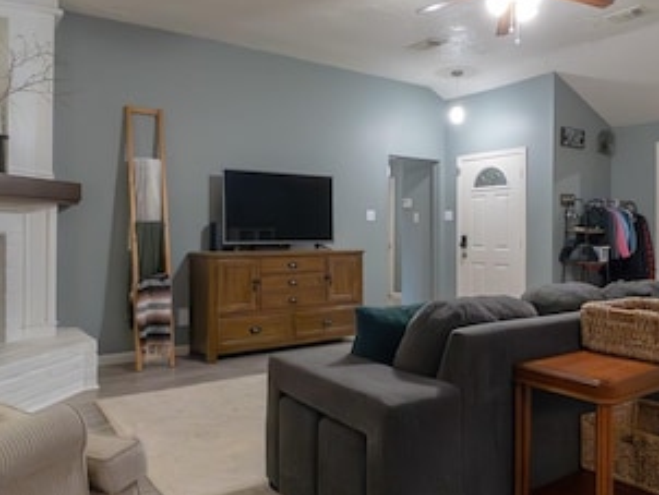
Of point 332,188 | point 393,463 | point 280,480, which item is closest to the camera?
point 393,463

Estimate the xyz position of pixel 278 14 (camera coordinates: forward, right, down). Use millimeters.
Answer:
(4371, -373, -1811)

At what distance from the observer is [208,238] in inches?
205

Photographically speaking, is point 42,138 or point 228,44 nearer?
point 42,138

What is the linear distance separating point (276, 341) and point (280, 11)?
2710 mm

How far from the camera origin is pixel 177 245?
5.05m

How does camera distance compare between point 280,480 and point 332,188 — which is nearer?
point 280,480

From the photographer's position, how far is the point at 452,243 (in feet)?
22.2

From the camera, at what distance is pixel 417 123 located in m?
6.51

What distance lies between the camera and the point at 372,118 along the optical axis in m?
6.13

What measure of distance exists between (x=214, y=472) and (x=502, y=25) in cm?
293

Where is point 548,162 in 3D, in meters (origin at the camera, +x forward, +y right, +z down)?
(5.65, 2.28, -0.88)

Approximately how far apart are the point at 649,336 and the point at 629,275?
14.4ft

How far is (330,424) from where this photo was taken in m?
2.06

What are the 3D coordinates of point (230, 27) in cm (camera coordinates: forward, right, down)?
(470, -79, -183)

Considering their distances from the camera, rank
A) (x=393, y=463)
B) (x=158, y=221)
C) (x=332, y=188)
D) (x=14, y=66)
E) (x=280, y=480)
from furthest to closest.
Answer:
(x=332, y=188) → (x=158, y=221) → (x=14, y=66) → (x=280, y=480) → (x=393, y=463)

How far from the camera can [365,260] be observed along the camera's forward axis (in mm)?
6192

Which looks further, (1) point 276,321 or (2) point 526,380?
(1) point 276,321

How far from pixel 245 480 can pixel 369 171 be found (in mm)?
4139

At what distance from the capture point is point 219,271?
4.72 metres

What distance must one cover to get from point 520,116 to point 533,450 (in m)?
4.57

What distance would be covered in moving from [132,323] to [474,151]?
4090 millimetres

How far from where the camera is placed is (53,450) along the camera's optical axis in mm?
1536
